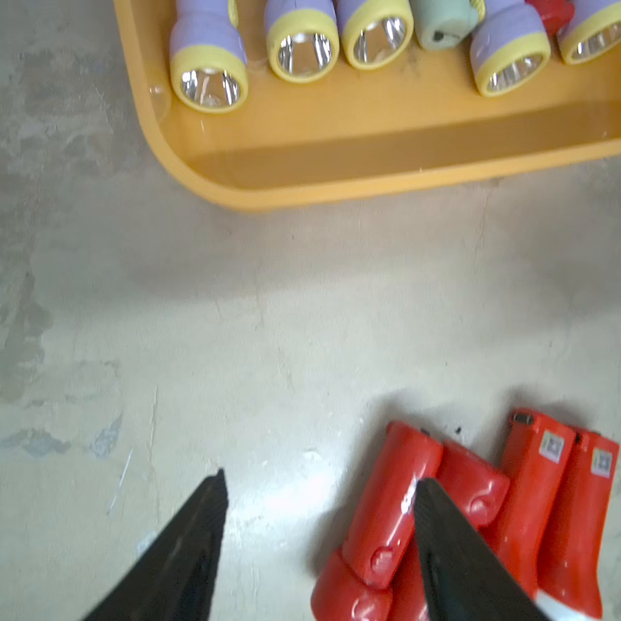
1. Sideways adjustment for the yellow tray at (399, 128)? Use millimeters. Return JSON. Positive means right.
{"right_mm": 54}
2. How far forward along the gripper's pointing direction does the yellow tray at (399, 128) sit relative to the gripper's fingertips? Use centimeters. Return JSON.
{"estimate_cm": 21.5}
